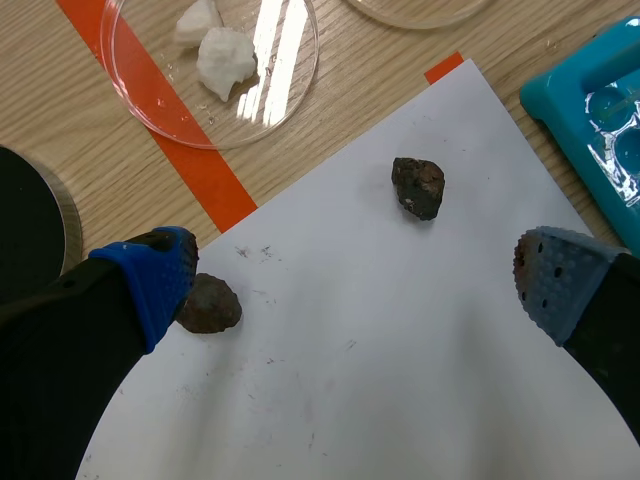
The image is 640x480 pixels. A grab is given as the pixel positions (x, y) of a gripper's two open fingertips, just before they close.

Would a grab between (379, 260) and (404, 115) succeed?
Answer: No

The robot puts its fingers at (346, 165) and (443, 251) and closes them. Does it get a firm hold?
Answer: No

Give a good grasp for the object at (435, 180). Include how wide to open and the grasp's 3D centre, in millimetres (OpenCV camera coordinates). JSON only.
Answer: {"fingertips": [[364, 185], [458, 193]], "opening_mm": 42, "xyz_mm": [39, -25, 172]}

